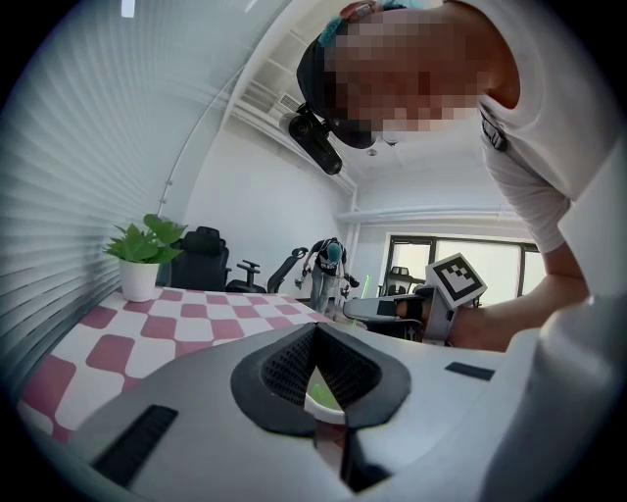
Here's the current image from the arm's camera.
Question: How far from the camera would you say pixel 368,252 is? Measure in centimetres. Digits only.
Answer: 319.6

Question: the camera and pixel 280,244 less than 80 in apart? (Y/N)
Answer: N

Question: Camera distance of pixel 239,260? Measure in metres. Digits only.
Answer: 2.082

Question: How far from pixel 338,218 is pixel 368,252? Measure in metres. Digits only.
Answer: 1.057

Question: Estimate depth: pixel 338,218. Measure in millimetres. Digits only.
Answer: 3394

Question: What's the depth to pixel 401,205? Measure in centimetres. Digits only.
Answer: 268.7

